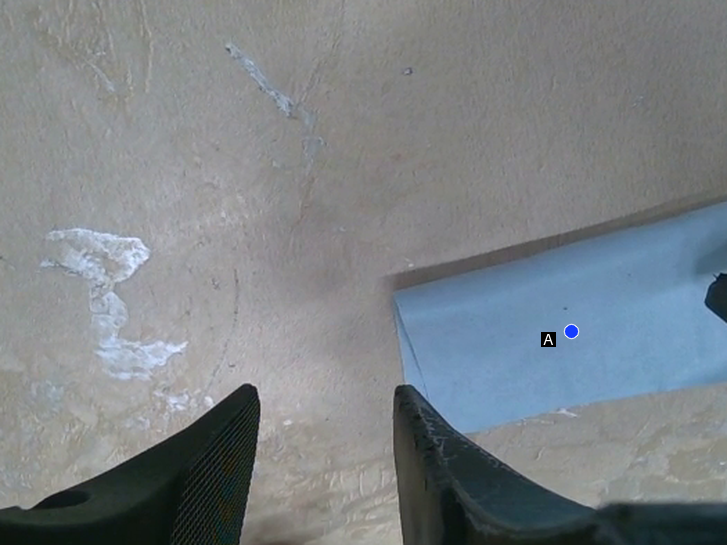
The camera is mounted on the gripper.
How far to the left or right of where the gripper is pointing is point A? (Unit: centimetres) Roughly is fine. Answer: For point A: 9 cm right.
